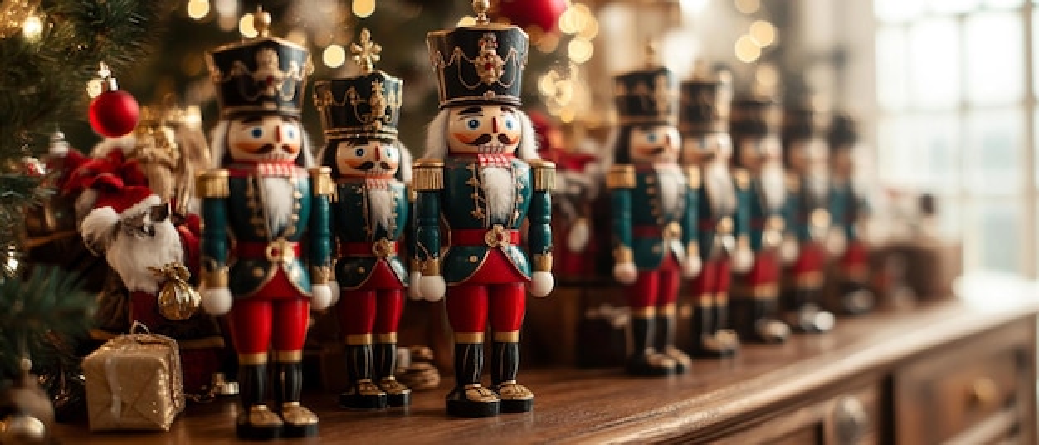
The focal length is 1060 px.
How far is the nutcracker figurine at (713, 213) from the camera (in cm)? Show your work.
Edges: (704, 78), (717, 356)
True span ≈ 36.9 cm
Apparent span = √((717 − 704)² + (356 − 78)²) = 278 px
Distance from the camera = focal length × true span ÷ apparent span = 1060 × 36.9 ÷ 278 = 140.7 cm
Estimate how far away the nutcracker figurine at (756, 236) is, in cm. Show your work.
Edges: (756, 99), (762, 341)
True span ≈ 35.7 cm
Apparent span = √((762 − 756)² + (341 − 99)²) = 242 px
Distance from the camera = focal length × true span ÷ apparent span = 1060 × 35.7 ÷ 242 = 156.4 cm
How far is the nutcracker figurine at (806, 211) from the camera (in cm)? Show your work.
Edges: (807, 117), (807, 331)
True span ≈ 34.3 cm
Apparent span = 331 − 117 = 214 px
Distance from the camera = focal length × true span ÷ apparent span = 1060 × 34.3 ÷ 214 = 169.9 cm
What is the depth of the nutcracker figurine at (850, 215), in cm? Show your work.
Edges: (840, 115), (854, 314)
True span ≈ 34.3 cm
Apparent span = √((854 − 840)² + (314 − 115)²) = 199 px
Distance from the camera = focal length × true span ÷ apparent span = 1060 × 34.3 ÷ 199 = 182.7 cm
